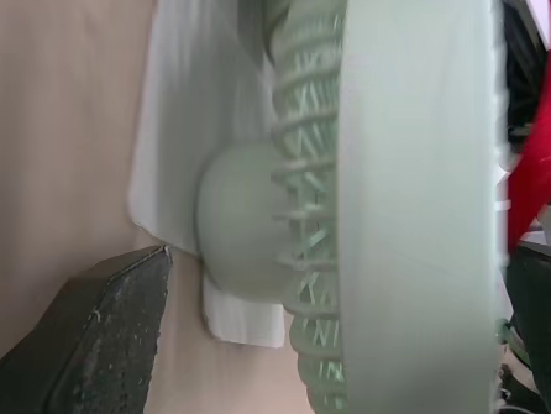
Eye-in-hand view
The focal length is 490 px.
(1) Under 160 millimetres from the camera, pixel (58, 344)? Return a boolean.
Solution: true
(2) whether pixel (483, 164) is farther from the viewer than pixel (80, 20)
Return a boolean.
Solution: false
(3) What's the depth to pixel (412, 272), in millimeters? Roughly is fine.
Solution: 68 millimetres
